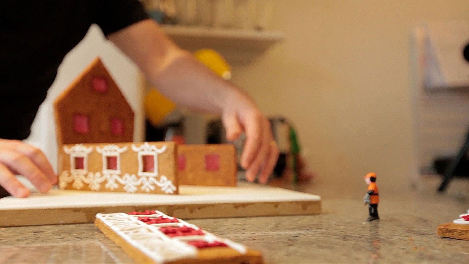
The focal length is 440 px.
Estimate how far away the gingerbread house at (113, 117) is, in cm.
95.1
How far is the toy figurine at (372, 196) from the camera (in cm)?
59.6
